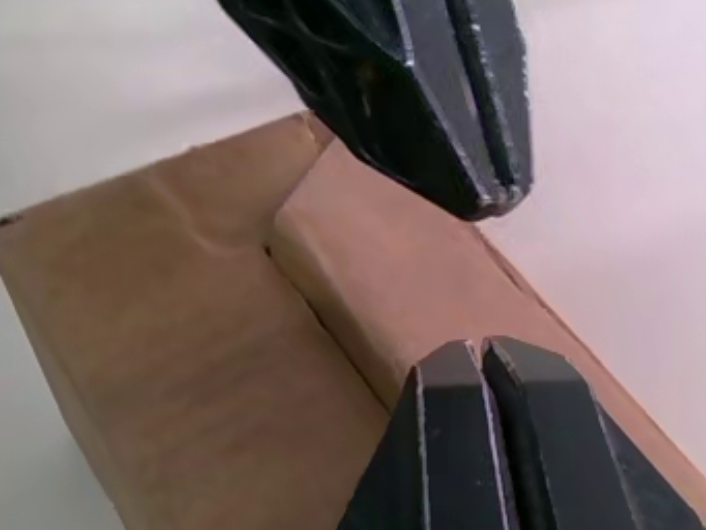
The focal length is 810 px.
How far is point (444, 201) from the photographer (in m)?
0.09

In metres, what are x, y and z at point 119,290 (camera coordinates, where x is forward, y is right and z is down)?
(0.123, -0.035, 0.004)

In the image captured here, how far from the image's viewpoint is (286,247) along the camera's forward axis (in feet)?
0.40

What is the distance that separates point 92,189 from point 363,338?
5.5 centimetres

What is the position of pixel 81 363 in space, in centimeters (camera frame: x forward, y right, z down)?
(11.7, -3.9, 1.4)

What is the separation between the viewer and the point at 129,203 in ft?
0.44

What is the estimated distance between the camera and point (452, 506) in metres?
0.06

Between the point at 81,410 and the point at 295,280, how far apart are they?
0.117 ft

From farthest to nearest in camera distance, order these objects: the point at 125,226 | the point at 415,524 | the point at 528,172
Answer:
the point at 125,226, the point at 528,172, the point at 415,524

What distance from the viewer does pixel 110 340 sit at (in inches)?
4.67

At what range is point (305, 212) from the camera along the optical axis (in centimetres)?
12.6

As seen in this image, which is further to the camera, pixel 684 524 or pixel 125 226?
pixel 125 226

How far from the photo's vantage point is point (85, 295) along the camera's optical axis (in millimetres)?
123

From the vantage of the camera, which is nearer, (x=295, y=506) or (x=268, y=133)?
(x=295, y=506)

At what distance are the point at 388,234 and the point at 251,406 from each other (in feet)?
0.11

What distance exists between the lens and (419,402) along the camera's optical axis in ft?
0.25

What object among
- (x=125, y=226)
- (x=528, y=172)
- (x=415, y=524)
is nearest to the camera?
(x=415, y=524)

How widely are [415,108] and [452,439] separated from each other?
3.8 centimetres

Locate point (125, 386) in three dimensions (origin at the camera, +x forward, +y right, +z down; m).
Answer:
(0.115, -0.032, 0.017)

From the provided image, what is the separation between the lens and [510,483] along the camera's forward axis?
0.07 m

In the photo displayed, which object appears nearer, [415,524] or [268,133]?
[415,524]

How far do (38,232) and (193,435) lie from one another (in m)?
0.04

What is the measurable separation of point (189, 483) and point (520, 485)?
0.06m
